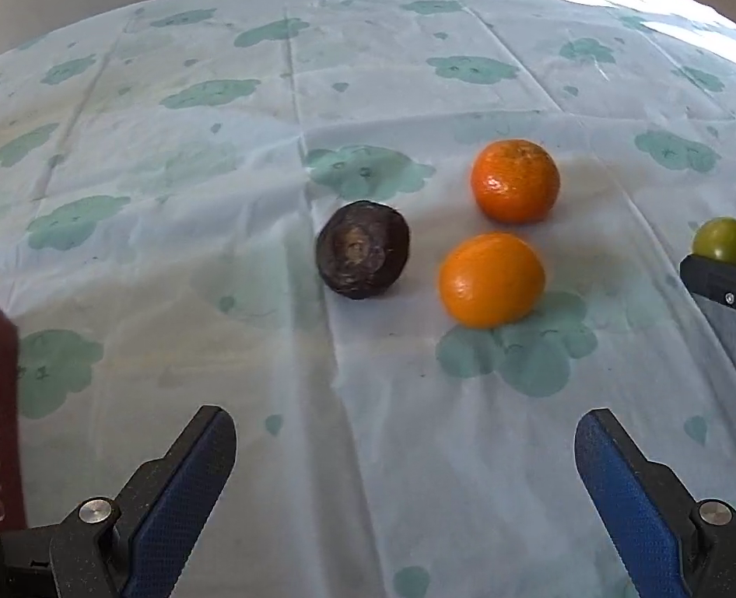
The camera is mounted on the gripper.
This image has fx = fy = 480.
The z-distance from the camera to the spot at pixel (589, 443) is 4.0 inches.
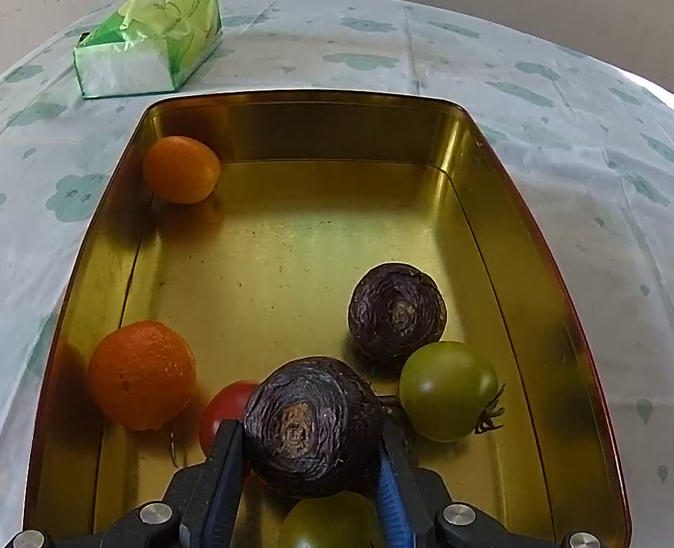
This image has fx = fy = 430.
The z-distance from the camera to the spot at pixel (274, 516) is 5.1 inches.
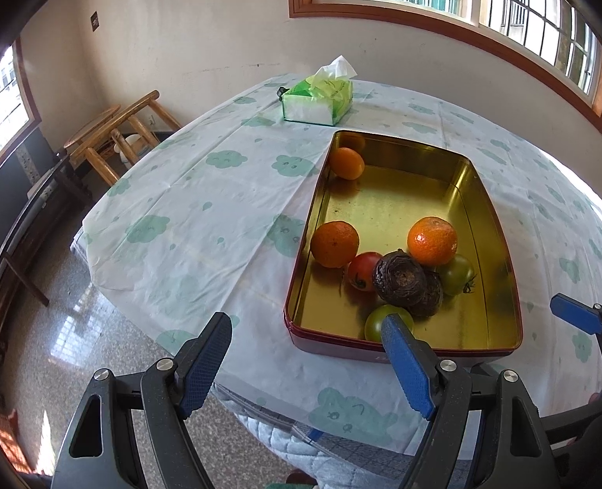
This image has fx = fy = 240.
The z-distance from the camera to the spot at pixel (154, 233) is 9.4 inches.
